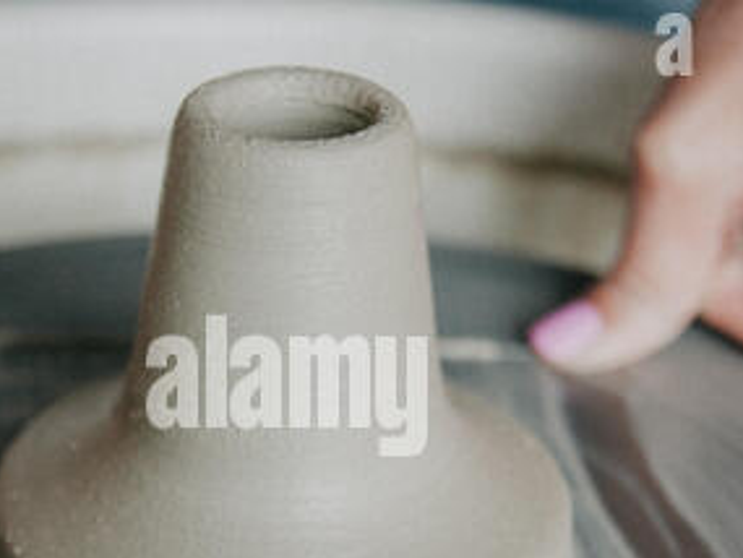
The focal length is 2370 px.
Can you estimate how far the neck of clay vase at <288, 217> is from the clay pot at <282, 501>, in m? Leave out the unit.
0.058
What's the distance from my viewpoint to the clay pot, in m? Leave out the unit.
0.478
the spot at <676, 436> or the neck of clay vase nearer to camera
neck of clay vase
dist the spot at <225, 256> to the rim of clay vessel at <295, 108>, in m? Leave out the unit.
0.036
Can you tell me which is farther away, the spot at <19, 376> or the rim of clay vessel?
spot at <19, 376>
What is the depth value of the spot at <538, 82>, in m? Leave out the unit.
0.687
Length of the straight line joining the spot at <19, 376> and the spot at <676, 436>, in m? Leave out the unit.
0.162
